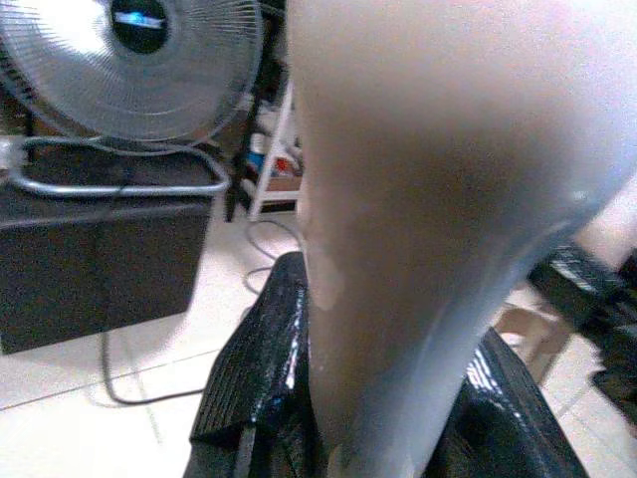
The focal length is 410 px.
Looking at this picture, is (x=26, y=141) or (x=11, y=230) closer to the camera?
(x=11, y=230)

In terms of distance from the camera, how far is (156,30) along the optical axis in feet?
2.12

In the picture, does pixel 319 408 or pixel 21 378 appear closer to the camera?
pixel 319 408

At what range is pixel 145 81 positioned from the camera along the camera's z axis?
26.54 inches

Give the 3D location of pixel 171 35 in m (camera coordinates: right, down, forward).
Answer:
(-0.248, -0.341, 0.665)

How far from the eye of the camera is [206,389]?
62 millimetres

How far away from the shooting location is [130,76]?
2.161 feet

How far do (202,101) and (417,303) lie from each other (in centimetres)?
78.0

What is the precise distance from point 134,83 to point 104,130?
0.316 feet

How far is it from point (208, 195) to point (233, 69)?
0.25 m

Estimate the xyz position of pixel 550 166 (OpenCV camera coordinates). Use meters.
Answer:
(0.028, -0.009, 0.048)

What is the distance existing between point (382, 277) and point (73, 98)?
737mm

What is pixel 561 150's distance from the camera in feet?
0.16

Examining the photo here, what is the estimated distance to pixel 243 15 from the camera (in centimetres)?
72.6

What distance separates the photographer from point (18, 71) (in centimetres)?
58.8

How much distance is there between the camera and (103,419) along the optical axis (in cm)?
69.3

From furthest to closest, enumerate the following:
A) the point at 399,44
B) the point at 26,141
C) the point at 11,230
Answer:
the point at 26,141, the point at 11,230, the point at 399,44

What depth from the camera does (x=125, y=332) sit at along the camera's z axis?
2.729ft

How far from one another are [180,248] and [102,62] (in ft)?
1.17

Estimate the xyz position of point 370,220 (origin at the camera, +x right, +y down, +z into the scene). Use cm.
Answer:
(0.6, -0.3, 5.3)

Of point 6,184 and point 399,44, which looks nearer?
point 399,44

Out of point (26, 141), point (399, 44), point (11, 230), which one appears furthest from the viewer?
point (26, 141)

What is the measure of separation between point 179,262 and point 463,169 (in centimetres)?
84.7
